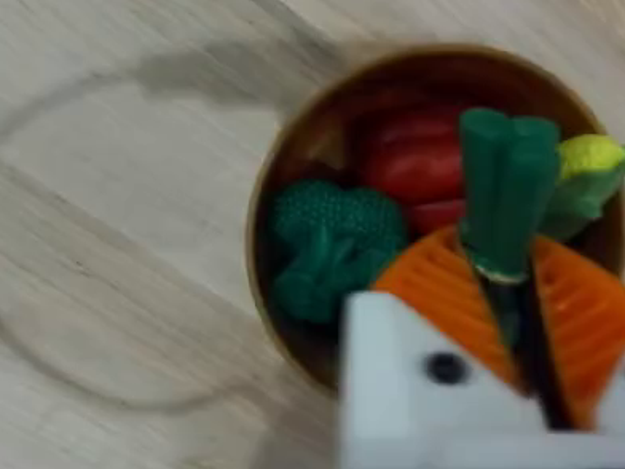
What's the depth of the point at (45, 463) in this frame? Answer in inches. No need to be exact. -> It's roughly 12 in from the lens.
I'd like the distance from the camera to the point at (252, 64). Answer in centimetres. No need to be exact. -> Estimated at 29 cm.
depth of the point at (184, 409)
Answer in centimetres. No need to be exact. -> The depth is 31 cm.
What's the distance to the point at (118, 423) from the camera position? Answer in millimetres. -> I'd say 306 mm.
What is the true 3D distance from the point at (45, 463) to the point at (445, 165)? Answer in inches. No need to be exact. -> The distance is about 10 in.
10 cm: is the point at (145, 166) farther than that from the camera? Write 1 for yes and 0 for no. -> 1
